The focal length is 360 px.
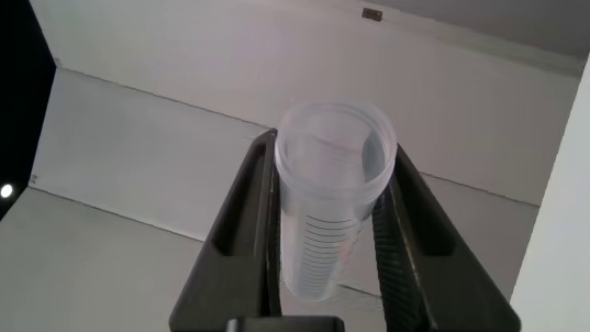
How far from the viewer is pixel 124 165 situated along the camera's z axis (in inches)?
44.28

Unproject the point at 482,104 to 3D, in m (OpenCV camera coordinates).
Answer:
(0.445, -0.145, 0.843)

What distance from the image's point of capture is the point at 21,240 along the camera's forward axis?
1.071 metres

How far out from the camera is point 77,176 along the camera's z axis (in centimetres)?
114.1

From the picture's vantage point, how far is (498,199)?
1028mm

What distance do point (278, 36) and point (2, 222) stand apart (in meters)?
1.034

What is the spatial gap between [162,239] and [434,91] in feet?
2.933

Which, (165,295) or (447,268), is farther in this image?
(165,295)

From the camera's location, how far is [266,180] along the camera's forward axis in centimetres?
9.8

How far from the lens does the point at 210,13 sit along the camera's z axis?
33.53 inches

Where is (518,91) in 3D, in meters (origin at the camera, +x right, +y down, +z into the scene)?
(0.501, -0.167, 0.798)

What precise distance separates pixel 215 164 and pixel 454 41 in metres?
0.728

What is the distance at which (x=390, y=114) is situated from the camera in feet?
3.042

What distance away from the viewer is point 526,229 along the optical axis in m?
1.027

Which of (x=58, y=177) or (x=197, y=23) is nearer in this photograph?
(x=197, y=23)

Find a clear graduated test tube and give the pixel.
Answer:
(330,208)

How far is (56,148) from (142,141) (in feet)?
0.985

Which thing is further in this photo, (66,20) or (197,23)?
(66,20)
